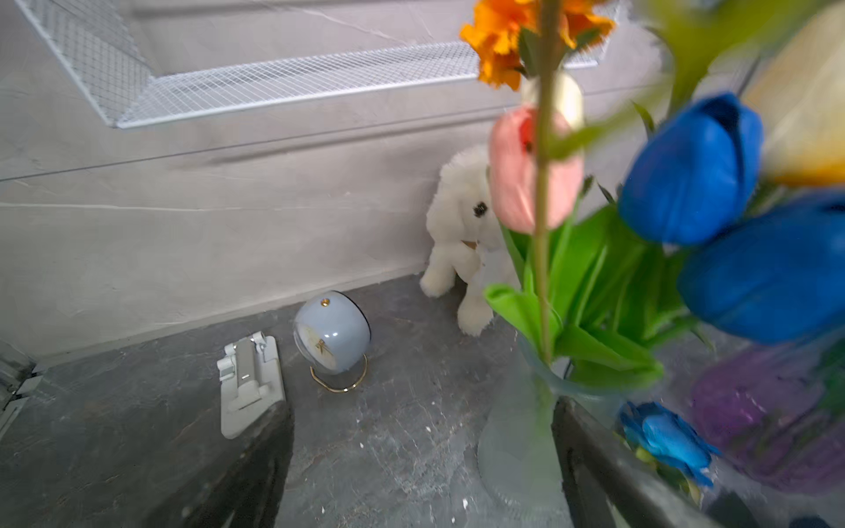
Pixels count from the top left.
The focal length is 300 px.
Question: If you trim the photo inward from its left edge, which gets cut off first, the plush dog at (462, 236) or the small clock at (332, 334)?
Answer: the small clock

Question: With y pointing up, when moving the mouse from the plush dog at (462, 236) to the small clock at (332, 334), is the vertical offset positive or negative?
Answer: negative

Question: When the gripper slides sideways to push the plush dog at (462, 236), which side of the gripper leads, left or right, from the camera's view?
Answer: right

